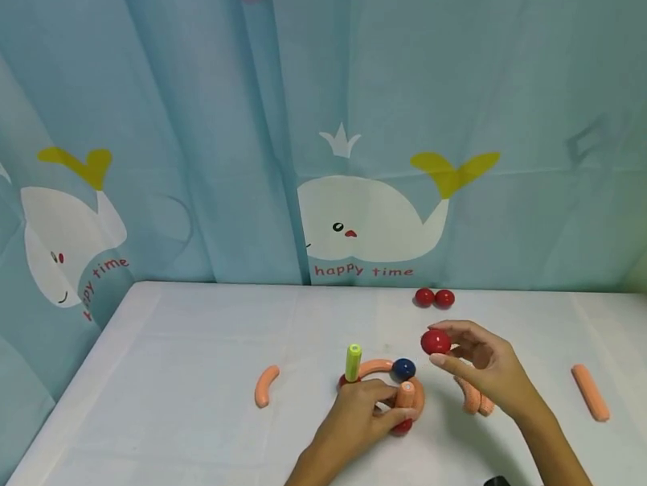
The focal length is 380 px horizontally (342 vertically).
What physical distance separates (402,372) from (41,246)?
56.1 centimetres

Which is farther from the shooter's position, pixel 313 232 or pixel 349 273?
pixel 349 273

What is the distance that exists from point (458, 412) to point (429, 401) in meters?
0.04

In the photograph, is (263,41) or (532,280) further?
(532,280)

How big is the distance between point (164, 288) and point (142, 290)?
0.04 meters

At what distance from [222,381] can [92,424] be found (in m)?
0.18

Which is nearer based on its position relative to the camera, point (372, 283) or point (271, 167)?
point (271, 167)

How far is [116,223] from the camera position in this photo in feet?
2.20

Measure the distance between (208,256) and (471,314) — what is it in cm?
50.3

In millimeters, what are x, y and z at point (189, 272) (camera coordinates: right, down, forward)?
(-269, 67, 758)

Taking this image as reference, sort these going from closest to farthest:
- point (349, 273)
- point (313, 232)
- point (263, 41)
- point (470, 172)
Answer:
point (263, 41) < point (470, 172) < point (313, 232) < point (349, 273)

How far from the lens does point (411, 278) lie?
2.376 feet

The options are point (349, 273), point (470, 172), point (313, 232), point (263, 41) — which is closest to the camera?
point (263, 41)

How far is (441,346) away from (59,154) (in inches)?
24.32

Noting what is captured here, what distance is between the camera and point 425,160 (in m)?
0.52

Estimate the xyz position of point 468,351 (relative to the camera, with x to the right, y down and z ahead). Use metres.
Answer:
(0.188, 0.157, 0.500)

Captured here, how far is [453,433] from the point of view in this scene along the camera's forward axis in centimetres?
52.0

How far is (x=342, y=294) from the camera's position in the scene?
741 mm

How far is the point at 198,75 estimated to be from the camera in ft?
1.56

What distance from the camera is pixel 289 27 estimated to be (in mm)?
405

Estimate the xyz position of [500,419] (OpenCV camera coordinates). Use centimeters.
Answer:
(24.7, 27.3, 53.5)

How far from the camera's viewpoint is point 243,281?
75.7cm

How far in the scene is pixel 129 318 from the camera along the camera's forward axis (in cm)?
68.6
